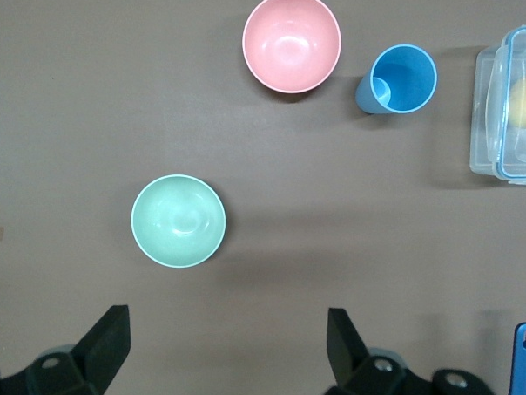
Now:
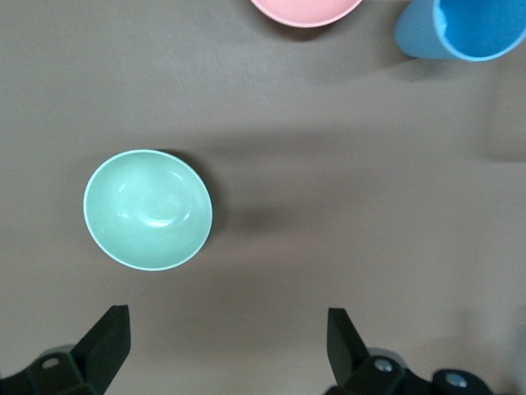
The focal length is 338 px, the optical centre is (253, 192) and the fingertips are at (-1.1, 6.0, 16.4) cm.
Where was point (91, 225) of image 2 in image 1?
[136, 231]
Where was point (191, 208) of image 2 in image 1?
[209, 222]
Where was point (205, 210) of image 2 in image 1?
[220, 221]
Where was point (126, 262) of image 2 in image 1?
[159, 260]
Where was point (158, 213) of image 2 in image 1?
[184, 225]
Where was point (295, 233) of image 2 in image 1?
[290, 243]
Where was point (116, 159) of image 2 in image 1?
[157, 181]
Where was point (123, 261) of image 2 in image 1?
[157, 259]
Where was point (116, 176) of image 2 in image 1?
[156, 194]
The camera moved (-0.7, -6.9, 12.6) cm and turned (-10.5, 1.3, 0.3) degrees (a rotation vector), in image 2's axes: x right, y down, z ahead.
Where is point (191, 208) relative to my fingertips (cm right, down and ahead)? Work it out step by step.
Match in image 1: (209, 222)
Lens distortion: small
Without the rotation = (209, 222) rotated by (10.5, -1.3, -0.3) degrees = (201, 160)
Disparity in y = 160 - 208 = -48 px
Pixels from centre = 160 - 192 = -32 px
Depth = (focal length * move down - pixels from centre * move ahead) / disparity = (338 * (-6.9) - (-32) * 12.6) / (-48) = (-2332.2 - (-403.2)) / (-48) = -1929 / (-48) = 40.2 cm
Right of the camera: about -7.5 cm
Down from the camera: about 2.0 cm
Offset = (right, down, depth) - fingertips = (-7.5, 2.0, 40.2) - (-1.1, 6.0, 16.4) = (-6.4, -4.0, 23.8) cm
Between the fingers? no
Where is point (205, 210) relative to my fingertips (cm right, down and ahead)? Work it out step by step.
Match in image 1: (220, 221)
Lens distortion: small
Without the rotation = (220, 221) rotated by (10.5, -1.3, -0.3) degrees = (212, 159)
Disparity in y = 159 - 210 = -51 px
Pixels from centre = 159 - 192 = -33 px
Depth = (focal length * move down - pixels from centre * move ahead) / disparity = (338 * (-6.9) - (-33) * 12.6) / (-51) = (-2332.2 - (-415.8)) / (-51) = -1916.4 / (-51) = 37.6 cm
Right of the camera = (x - centre x) * depth / focal length = (205 - 253) * 37.6 / 338 = -5.3 cm
Down from the camera = (y - centre y) * depth / focal length = (210 - 192) * 37.6 / 338 = 2.0 cm
Offset = (right, down, depth) - fingertips = (-5.3, 2.0, 37.6) - (-1.1, 6.0, 16.4) = (-4.2, -4.0, 21.2) cm
Between the fingers? no
